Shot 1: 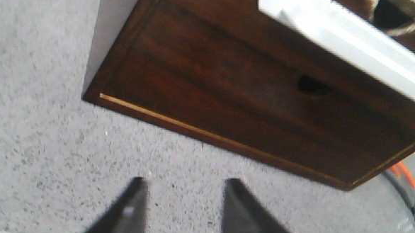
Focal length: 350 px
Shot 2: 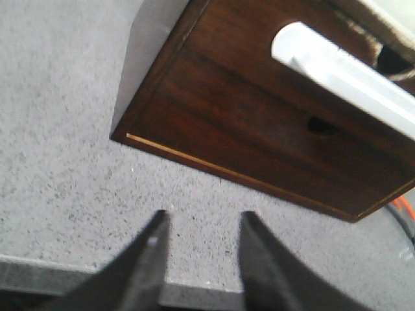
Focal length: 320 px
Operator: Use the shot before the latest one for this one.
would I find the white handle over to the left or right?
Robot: right
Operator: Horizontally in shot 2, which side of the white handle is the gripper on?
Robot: left
